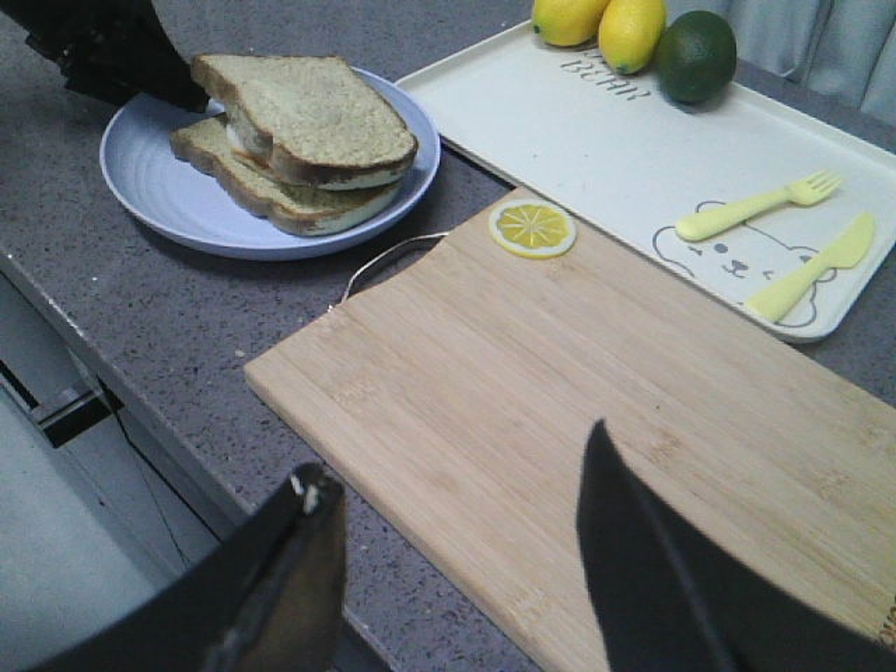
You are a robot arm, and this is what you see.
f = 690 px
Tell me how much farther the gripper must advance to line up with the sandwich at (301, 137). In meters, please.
Ignoring sideways offset, the sandwich at (301, 137) is ahead of the fingertips along the approach axis by 0.342 meters.

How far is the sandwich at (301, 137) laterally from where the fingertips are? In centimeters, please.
Centering the tool tip on the sandwich at (301, 137) calls for a sideways translation of 9.4 centimeters to the left.

